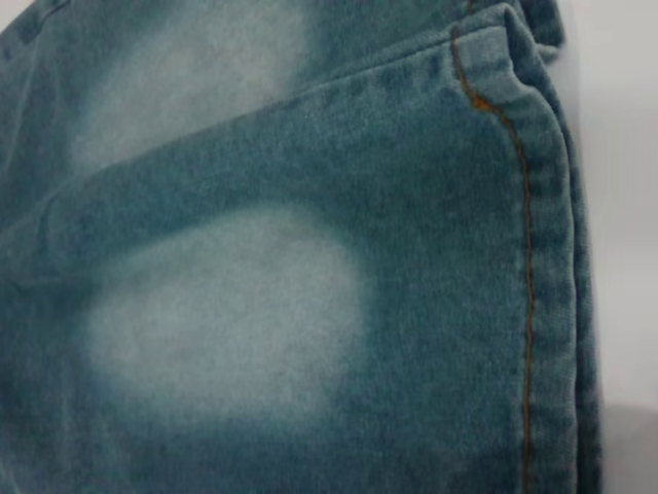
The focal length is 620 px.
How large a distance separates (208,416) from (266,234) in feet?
0.281

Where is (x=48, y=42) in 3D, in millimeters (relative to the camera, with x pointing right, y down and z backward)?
(-177, -127, -387)

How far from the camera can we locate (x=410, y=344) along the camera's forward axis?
0.219 metres

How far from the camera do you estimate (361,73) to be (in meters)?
0.211

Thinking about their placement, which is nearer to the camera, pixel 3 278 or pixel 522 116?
pixel 522 116

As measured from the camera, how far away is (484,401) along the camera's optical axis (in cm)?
20.1

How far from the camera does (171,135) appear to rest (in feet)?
1.018

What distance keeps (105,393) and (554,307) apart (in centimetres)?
23.3

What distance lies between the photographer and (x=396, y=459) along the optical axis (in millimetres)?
219

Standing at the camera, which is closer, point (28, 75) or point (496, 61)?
point (496, 61)

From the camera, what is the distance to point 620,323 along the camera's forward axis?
183 millimetres

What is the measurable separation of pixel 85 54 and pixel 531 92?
0.278 metres

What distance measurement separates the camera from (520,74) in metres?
0.184

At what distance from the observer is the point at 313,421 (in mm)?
242

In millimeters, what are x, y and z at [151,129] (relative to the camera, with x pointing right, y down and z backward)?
(-94, -62, -320)

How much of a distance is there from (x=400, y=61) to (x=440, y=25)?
3.8 centimetres

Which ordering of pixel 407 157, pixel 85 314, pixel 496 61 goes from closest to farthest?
1. pixel 496 61
2. pixel 407 157
3. pixel 85 314

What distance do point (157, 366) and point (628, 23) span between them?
24.0 centimetres

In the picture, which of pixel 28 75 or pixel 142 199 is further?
pixel 28 75

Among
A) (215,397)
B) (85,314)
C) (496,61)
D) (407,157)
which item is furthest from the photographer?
(85,314)

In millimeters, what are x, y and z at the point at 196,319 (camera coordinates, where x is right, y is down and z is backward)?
(-64, 32, -286)

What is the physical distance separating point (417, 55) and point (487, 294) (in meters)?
0.079

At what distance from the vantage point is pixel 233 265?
275mm
